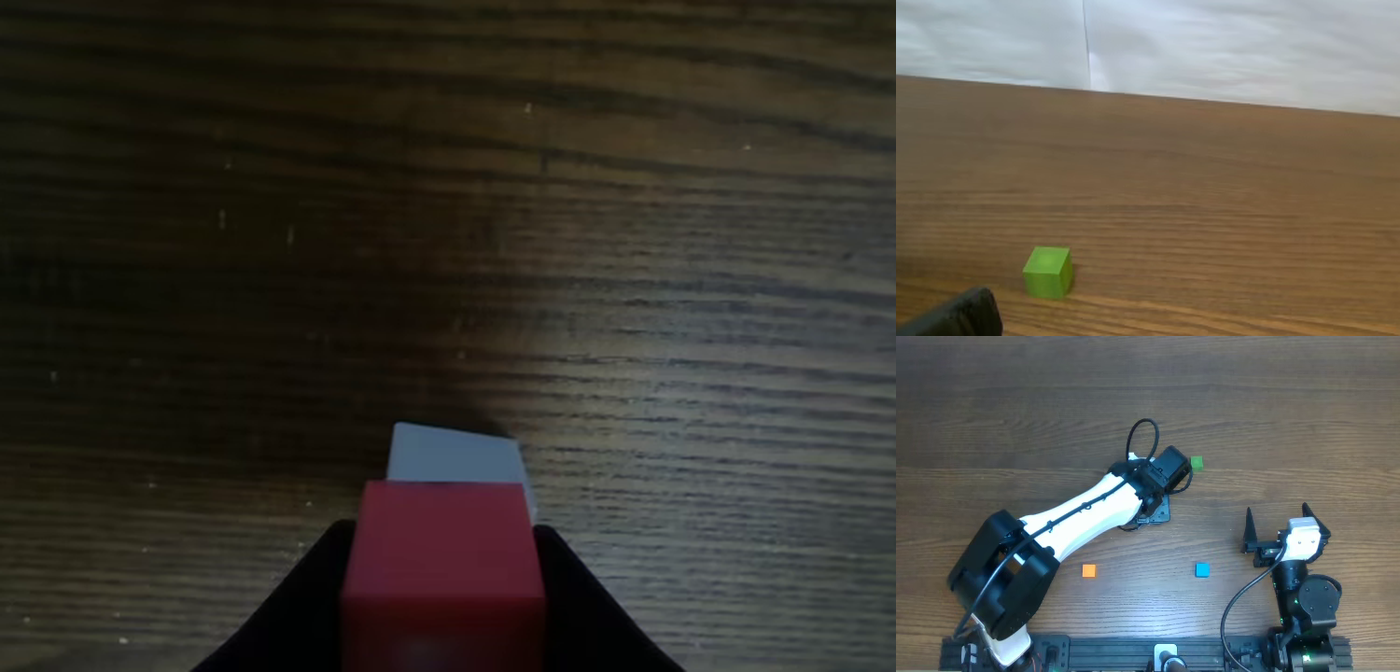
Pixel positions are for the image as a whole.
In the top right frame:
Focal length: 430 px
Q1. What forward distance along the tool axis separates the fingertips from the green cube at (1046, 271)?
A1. ~0.163 metres

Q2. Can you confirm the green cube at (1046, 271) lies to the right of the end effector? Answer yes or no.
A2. no

